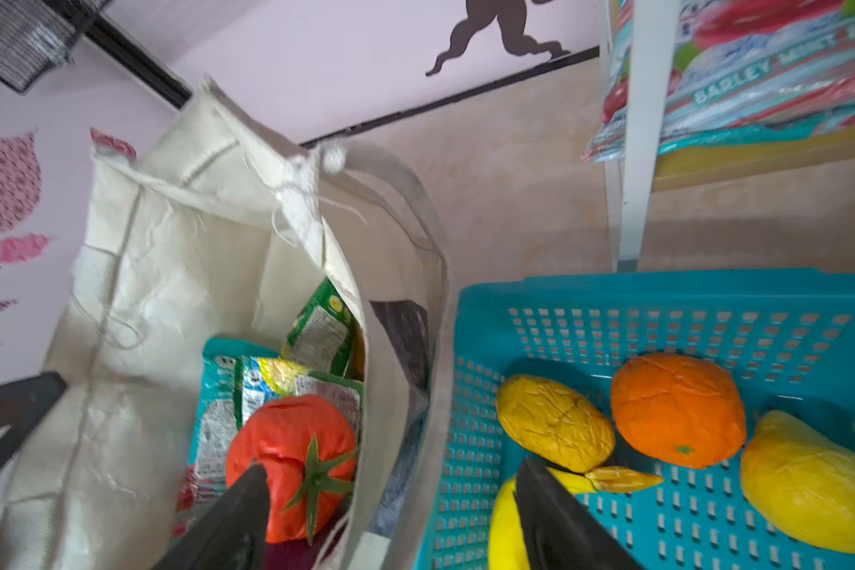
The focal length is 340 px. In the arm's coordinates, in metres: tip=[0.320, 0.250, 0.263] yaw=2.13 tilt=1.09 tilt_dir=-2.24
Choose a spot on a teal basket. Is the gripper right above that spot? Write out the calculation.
Teal basket: pixel (705, 324)
Spot straight below the gripper: (551, 488)
Error right in the picture: about 0.117 m
Error up in the picture: about 0.076 m
Picture right, in the arm's axes = (cos(yaw), sin(yaw)) = (cos(2.13), sin(2.13)) = (-0.531, 0.848)
Picture up, in the arm's axes = (-sin(yaw), cos(yaw)) = (-0.848, -0.531)
Move = error right * picture right + error up * picture up = 0.117 * (-0.531, 0.848) + 0.076 * (-0.848, -0.531) = (-0.127, 0.059) m
Target = tip + move = (0.320, 0.250) + (-0.127, 0.059) = (0.193, 0.309) m
Length of the move = sqrt((-0.127)^2 + 0.059^2) = 0.140 m
Lined up (within 0.02 m)? 0.140 >= 0.02, so no
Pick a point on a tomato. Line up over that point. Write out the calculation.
Tomato: pixel (288, 450)
Spot straight below the gripper: (551, 488)
Error right in the picture: about -0.108 m
Error up in the picture: about 0.018 m
Picture right, in the arm's axes = (cos(yaw), sin(yaw)) = (cos(2.13), sin(2.13)) = (-0.531, 0.848)
Picture up, in the arm's axes = (-sin(yaw), cos(yaw)) = (-0.848, -0.531)
Move = error right * picture right + error up * picture up = -0.108 * (-0.531, 0.848) + 0.018 * (-0.848, -0.531) = (0.042, -0.101) m
Target = tip + move = (0.320, 0.250) + (0.042, -0.101) = (0.362, 0.149) m
Length of the move = sqrt(0.042^2 + (-0.101)^2) = 0.109 m
Already lined up (within 0.02 m)? 0.109 >= 0.02, so no
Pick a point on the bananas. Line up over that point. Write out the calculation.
Bananas: pixel (507, 549)
Spot straight below the gripper: (551, 488)
Error right in the picture: about -0.025 m
Error up in the picture: about -0.034 m
Picture right, in the arm's axes = (cos(yaw), sin(yaw)) = (cos(2.13), sin(2.13)) = (-0.531, 0.848)
Picture up, in the arm's axes = (-sin(yaw), cos(yaw)) = (-0.848, -0.531)
Move = error right * picture right + error up * picture up = -0.025 * (-0.531, 0.848) + (-0.034) * (-0.848, -0.531) = (0.042, -0.003) m
Target = tip + move = (0.320, 0.250) + (0.042, -0.003) = (0.362, 0.247) m
Length of the move = sqrt(0.042^2 + (-0.003)^2) = 0.042 m
Already lined up (within 0.02 m)? 0.042 >= 0.02, so no
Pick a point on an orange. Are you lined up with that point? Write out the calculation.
Orange: pixel (677, 406)
Spot straight below the gripper: (551, 488)
Error right in the picture: about 0.091 m
Error up in the picture: about 0.038 m
Picture right, in the arm's axes = (cos(yaw), sin(yaw)) = (cos(2.13), sin(2.13)) = (-0.531, 0.848)
Picture up, in the arm's axes = (-sin(yaw), cos(yaw)) = (-0.848, -0.531)
Move = error right * picture right + error up * picture up = 0.091 * (-0.531, 0.848) + 0.038 * (-0.848, -0.531) = (-0.081, 0.057) m
Target = tip + move = (0.320, 0.250) + (-0.081, 0.057) = (0.239, 0.307) m
Length of the move = sqrt((-0.081)^2 + 0.057^2) = 0.099 m
Lined up (within 0.02 m)? 0.099 >= 0.02, so no
